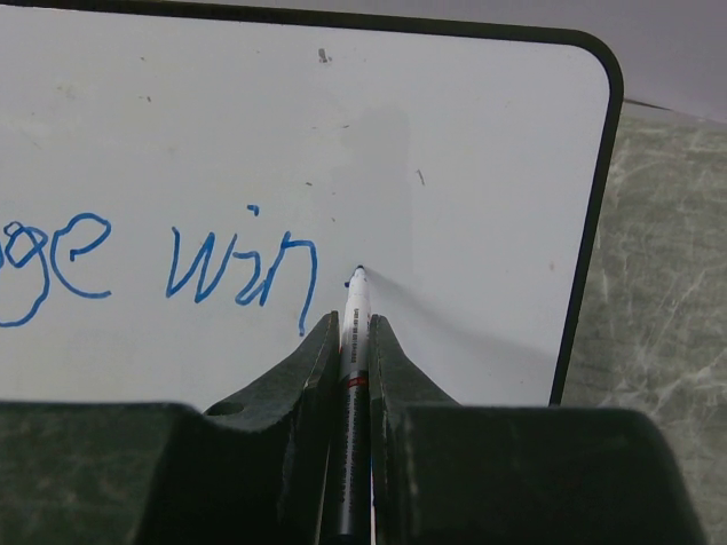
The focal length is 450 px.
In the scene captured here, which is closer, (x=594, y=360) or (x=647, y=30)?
(x=594, y=360)

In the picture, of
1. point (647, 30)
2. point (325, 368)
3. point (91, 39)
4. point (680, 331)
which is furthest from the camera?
point (647, 30)

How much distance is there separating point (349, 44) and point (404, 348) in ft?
0.443

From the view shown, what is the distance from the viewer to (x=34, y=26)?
0.183m

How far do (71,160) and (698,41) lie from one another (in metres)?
0.464

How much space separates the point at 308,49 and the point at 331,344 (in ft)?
0.416

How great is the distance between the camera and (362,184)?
0.195 metres

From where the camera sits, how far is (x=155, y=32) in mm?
182

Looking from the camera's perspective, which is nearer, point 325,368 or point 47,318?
point 325,368

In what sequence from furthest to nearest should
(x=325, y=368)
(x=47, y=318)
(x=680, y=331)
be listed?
(x=680, y=331) → (x=47, y=318) → (x=325, y=368)

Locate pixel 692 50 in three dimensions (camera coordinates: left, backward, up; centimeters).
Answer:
(-27.8, -37.1, 18.7)

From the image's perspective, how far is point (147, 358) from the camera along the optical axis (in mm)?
221

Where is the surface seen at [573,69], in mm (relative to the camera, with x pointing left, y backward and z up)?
(-85, -181, 83)

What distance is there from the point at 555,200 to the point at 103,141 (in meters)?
0.198

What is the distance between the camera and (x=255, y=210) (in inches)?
7.87

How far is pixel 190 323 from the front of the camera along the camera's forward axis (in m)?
0.216

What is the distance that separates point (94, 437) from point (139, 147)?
19.0 centimetres

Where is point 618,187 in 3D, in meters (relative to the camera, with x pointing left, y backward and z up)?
(-0.208, -0.361, 0.070)

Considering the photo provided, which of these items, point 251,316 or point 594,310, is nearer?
point 251,316

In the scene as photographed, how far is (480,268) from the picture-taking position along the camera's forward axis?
0.667 feet

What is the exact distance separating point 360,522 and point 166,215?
0.537 feet

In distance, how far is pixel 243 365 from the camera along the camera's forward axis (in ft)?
0.723

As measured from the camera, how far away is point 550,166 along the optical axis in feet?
0.626
